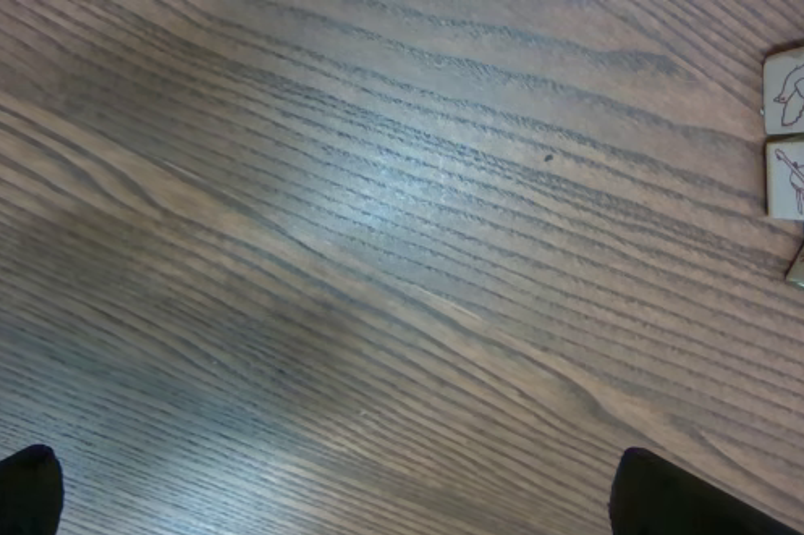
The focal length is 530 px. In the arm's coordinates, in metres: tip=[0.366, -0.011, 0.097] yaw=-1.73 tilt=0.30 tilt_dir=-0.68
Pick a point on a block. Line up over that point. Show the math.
Block: at (803, 159)
Where the gripper would land: (284, 327)
Error right in the image ≈ 0.191 m
Error up in the image ≈ 0.064 m
Image right, in the arm's axes = (cos(yaw), sin(yaw)) = (cos(-1.73), sin(-1.73)) = (-0.159, -0.987)
Image up, in the arm's axes = (-sin(yaw), cos(yaw)) = (0.987, -0.159)
Move = error right · image right + error up · image up = 0.191 · (-0.159, -0.987) + 0.064 · (0.987, -0.159) = (0.033, -0.199) m
New position = tip + move = (0.366, -0.011) + (0.033, -0.199) = (0.399, -0.210) m
Length of the move = √(0.033² + (-0.199)²) = 0.202 m
Already lined up (within 0.02 m)? 0.202 ≥ 0.02, so no
